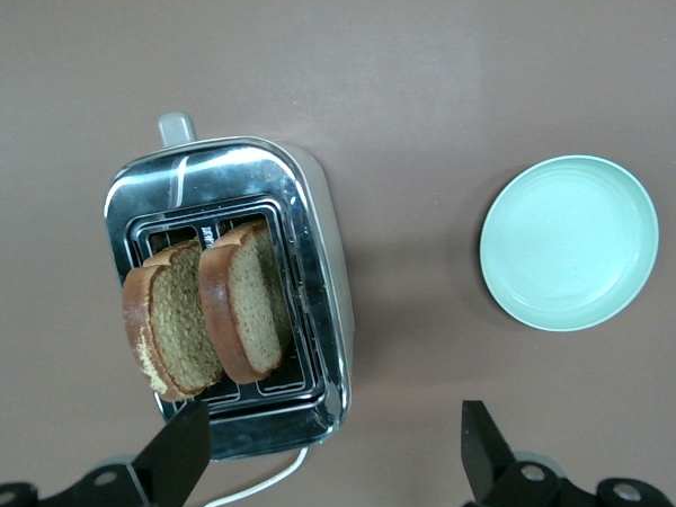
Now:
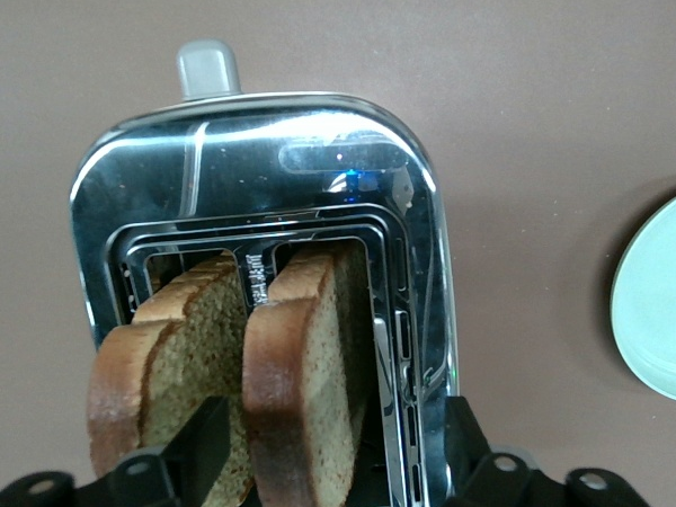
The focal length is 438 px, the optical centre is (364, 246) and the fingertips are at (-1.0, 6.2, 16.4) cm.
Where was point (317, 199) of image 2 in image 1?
[236, 193]
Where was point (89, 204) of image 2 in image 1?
[115, 208]
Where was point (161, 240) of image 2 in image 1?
[156, 224]
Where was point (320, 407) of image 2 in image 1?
[245, 302]
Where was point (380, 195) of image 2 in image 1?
[270, 188]
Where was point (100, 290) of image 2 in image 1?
[123, 255]
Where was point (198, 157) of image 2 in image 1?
[172, 176]
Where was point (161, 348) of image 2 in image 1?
[158, 276]
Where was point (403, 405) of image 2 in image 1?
[303, 312]
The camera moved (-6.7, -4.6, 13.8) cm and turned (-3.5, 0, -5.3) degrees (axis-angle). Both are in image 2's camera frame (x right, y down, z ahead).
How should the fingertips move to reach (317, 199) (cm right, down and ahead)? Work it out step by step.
Match in image 1: (236, 193)
Lens distortion: small
Corrected for the turn = (236, 193) rotated by (3.5, 0, 5.3) degrees = (241, 154)
Shift in x = 241 − 317 = -76 px
Pixels from centre = 241 − 364 = -123 px
Depth = (focal length × move right − pixels from centre × move ahead) / shift = (438 × (-6.7) − (-123) × 13.8) / (-76) = (-2934.6 − (-1697.4)) / (-76) = -1237.2 / (-76) = 16.3 cm
Right of the camera = (x − centre x) × depth / focal length = (317 − 364) × 16.3 / 438 = -1.7 cm
Down from the camera = (y − centre y) × depth / focal length = (199 − 246) × 16.3 / 438 = -1.7 cm
Offset = (right, down, depth) − fingertips = (-1.7, -1.7, 16.3) − (-1.0, 6.2, 16.4) = (-0.7, -7.9, -0.1) cm
Between the fingers? no
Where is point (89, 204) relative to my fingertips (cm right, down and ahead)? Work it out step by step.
Match in image 1: (115, 208)
Lens distortion: small
Corrected for the turn = (115, 208) rotated by (3.5, 0, 5.3) degrees = (119, 158)
Shift in y = 158 − 204 = -46 px
Pixels from centre = 158 − 246 = -88 px
Depth = (focal length × move down − pixels from centre × move ahead) / shift = (438 × (-4.6) − (-88) × 13.8) / (-46) = (-2014.8 − (-1214.4)) / (-46) = -800.4 / (-46) = 17.4 cm
Right of the camera = (x − centre x) × depth / focal length = (89 − 364) × 17.4 / 438 = -10.9 cm
Down from the camera = (y − centre y) × depth / focal length = (204 − 246) × 17.4 / 438 = -1.7 cm
Offset = (right, down, depth) − fingertips = (-10.9, -1.7, 17.4) − (-1.0, 6.2, 16.4) = (-9.9, -7.9, 1.0) cm
Between the fingers? no
